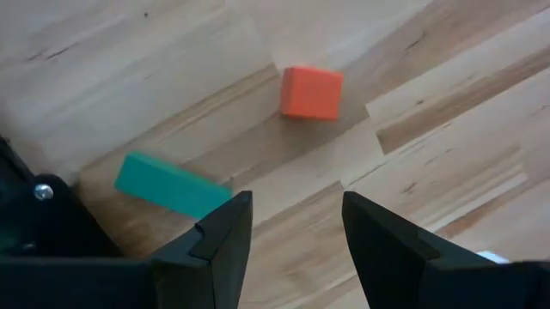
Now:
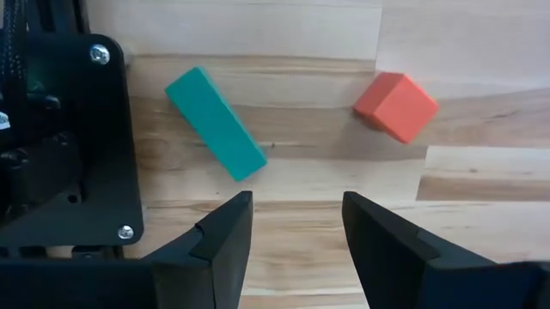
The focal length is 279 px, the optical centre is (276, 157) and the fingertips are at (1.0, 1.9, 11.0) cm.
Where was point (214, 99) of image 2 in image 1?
[157, 171]
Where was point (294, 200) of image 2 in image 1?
[278, 212]
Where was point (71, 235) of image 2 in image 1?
out of view
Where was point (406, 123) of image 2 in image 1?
[324, 104]
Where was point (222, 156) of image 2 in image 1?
[191, 212]
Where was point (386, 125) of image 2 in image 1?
[307, 116]
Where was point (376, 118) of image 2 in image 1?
[295, 114]
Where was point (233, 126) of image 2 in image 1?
[186, 183]
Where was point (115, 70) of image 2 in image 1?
[63, 196]
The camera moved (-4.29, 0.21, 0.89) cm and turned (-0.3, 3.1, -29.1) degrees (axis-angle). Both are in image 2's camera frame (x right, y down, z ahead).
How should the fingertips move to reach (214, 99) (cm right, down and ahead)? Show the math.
In image 1: (157, 171)
Lens distortion: small
With the camera's turn undone = (157, 171) rotated by (0.3, -3.1, 29.1) degrees = (148, 105)
Parallax in x = 148 - 214 = -66 px
Pixels from centre = 148 - 276 = -128 px
Depth = (focal length * move right - pixels from centre * move ahead) / parallax = (279 * (-4.29) - (-128) * 0.89) / (-66) = (-1196.91 - (-113.92)) / (-66) = -1082.99 / (-66) = 16.4 cm
Right of the camera = (x - centre x) * depth / focal length = (214 - 276) * 16.4 / 279 = -3.6 cm
Down from the camera = (y - centre y) * depth / focal length = (99 - 157) * 16.4 / 279 = -3.4 cm
Offset = (right, down, depth) - fingertips = (-3.6, -3.4, 16.4) - (1.0, 1.9, 11.0) = (-4.6, -5.3, 5.4) cm
Would the fingertips close on that exact spot? no
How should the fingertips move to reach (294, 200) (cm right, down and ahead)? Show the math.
In image 1: (278, 212)
Lens distortion: small
With the camera's turn undone = (278, 212) rotated by (0.3, -3.1, 29.1) degrees = (237, 201)
Parallax in x = 237 - 294 = -57 px
Pixels from centre = 237 - 276 = -39 px
Depth = (focal length * move right - pixels from centre * move ahead) / parallax = (279 * (-4.29) - (-39) * 0.89) / (-57) = (-1196.91 - (-34.71)) / (-57) = -1162.2 / (-57) = 20.4 cm
Right of the camera = (x - centre x) * depth / focal length = (294 - 276) * 20.4 / 279 = 1.3 cm
Down from the camera = (y - centre y) * depth / focal length = (200 - 157) * 20.4 / 279 = 3.1 cm
Offset = (right, down, depth) - fingertips = (1.3, 3.1, 20.4) - (1.0, 1.9, 11.0) = (0.3, 1.2, 9.4) cm
Would the fingertips close on that exact spot? no
